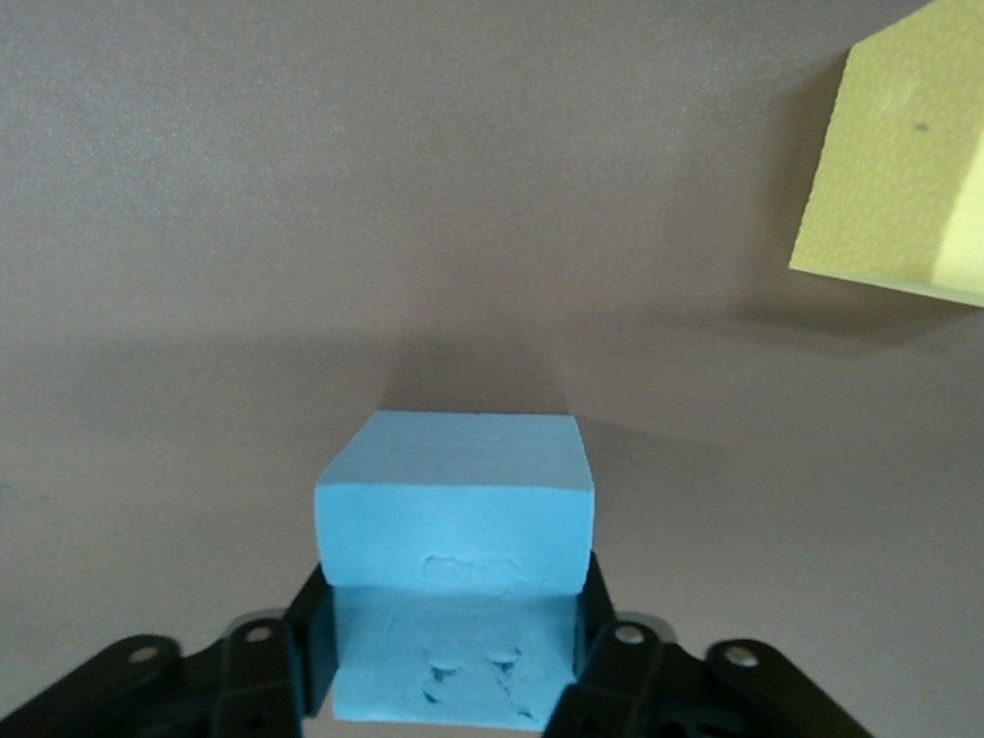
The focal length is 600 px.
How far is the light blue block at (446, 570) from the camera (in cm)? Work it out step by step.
Physical span ~ 5.8 cm
Endpoints: (323, 568), (584, 573)
Apparent span = sqrt((584 - 323)**2 + (573 - 568)**2) = 261 px
Distance from the camera = focal length * physical span / apparent span = 600 * 5.8 / 261 = 13.3 cm
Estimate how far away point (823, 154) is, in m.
0.161
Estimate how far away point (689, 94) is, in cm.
16.0
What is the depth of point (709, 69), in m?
0.159
